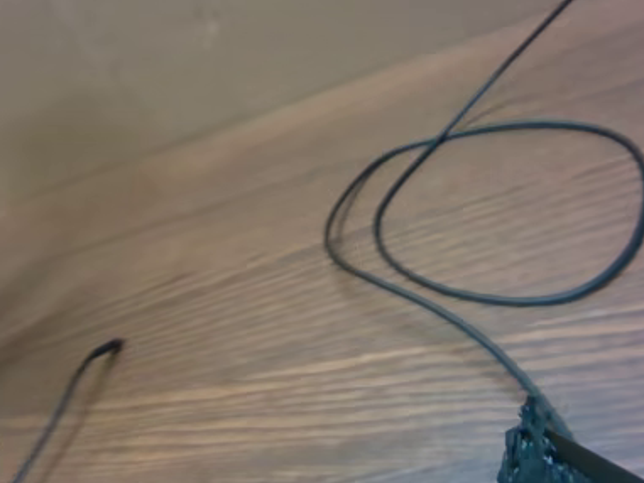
<question>Measure the straight-line distance from the point at [431, 85] to the point at [154, 85]. I need it in cm.</question>
<answer>31</answer>
<question>What's the distance from my viewpoint to the point at [196, 168] in cm?</question>
<answer>60</answer>
<question>Compare the point at [178, 374] with the point at [431, 85]: which one is closer to the camera?</question>
<answer>point at [178, 374]</answer>
